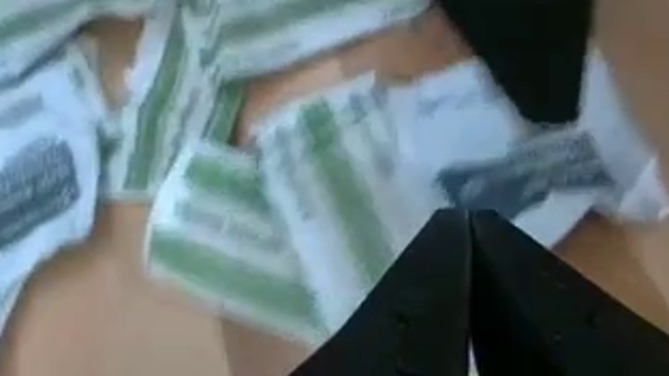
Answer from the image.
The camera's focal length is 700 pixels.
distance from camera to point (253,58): 0.184 meters
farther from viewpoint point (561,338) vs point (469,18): point (469,18)
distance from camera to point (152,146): 0.181 meters
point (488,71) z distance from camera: 0.125 meters
